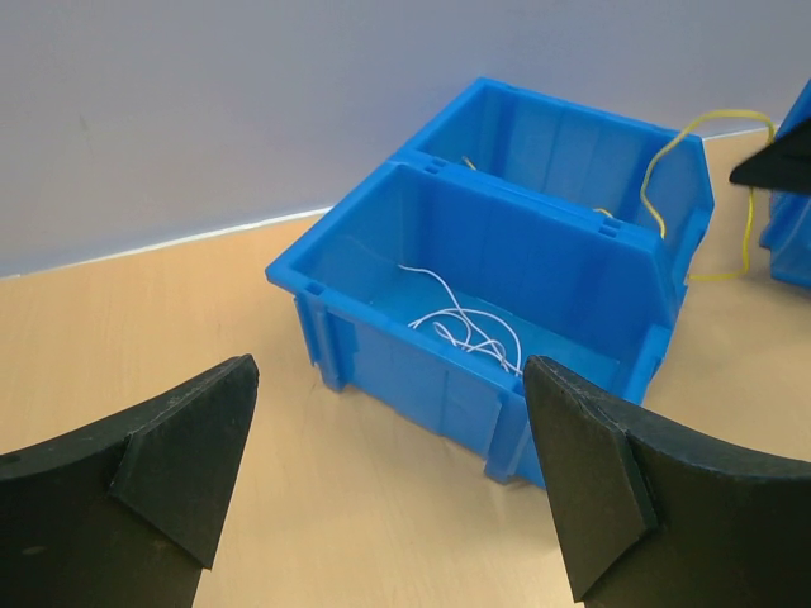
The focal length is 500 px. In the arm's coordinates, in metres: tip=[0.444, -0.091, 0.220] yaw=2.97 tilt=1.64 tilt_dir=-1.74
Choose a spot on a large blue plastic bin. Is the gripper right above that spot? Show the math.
Large blue plastic bin: pixel (581, 284)
Where the gripper would land: (405, 568)
Error right in the picture ≈ 0.129 m
Error up in the picture ≈ 0.170 m
Picture right, in the arm's axes = (cos(yaw), sin(yaw)) = (cos(2.97), sin(2.97)) = (-0.985, 0.171)
Picture up, in the arm's axes = (-sin(yaw), cos(yaw)) = (-0.171, -0.985)
Move = error right · picture right + error up · picture up = 0.129 · (-0.985, 0.171) + 0.170 · (-0.171, -0.985) = (-0.156, -0.145) m
Goal = tip + move = (0.444, -0.091) + (-0.156, -0.145) = (0.288, -0.236) m
Distance to move = √((-0.156)² + (-0.145)²) = 0.213 m
Lined up (within 0.02 m)? 0.213 ≥ 0.02, so no
